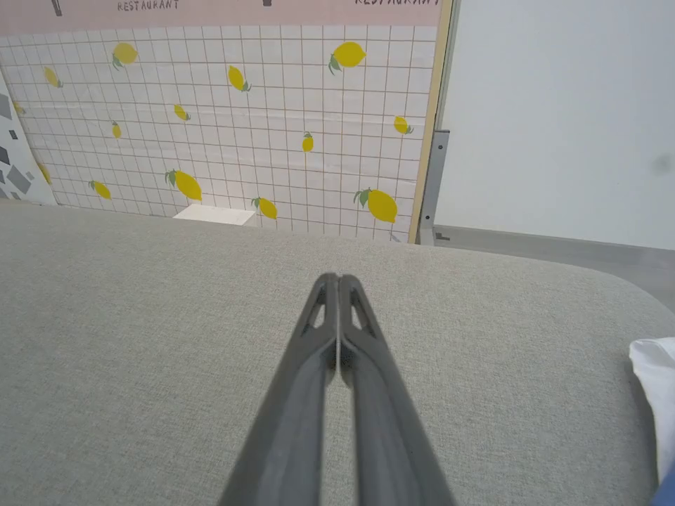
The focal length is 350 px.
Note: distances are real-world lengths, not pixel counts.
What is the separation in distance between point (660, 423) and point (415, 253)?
269 mm

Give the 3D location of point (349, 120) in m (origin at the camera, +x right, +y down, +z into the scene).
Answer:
(0.030, -0.327, 0.857)

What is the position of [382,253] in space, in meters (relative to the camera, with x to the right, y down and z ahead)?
(0.057, 0.001, 0.440)

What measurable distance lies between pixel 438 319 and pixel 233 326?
0.623ft

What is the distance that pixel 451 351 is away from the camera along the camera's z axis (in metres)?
0.30

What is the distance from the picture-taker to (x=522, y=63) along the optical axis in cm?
85.5

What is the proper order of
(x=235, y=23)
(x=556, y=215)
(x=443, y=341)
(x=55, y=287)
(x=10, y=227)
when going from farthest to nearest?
(x=556, y=215), (x=235, y=23), (x=10, y=227), (x=55, y=287), (x=443, y=341)

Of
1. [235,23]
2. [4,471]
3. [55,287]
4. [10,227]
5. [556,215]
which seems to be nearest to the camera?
[4,471]

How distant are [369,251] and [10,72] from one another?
50.74 inches

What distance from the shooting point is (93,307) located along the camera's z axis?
0.33 meters

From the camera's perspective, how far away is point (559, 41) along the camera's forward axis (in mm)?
815

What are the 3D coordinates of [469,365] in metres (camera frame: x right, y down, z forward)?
(0.107, 0.091, 0.286)

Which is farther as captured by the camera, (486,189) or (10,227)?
(486,189)

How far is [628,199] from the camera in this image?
964mm

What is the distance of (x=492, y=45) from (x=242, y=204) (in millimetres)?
785

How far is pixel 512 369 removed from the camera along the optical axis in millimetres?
285

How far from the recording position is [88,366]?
26.8 centimetres

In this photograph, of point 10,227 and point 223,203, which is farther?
point 223,203

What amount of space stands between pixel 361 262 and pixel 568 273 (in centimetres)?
25.4

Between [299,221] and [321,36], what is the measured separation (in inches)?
18.71

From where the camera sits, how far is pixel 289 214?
1.03 meters

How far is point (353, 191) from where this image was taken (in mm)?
949
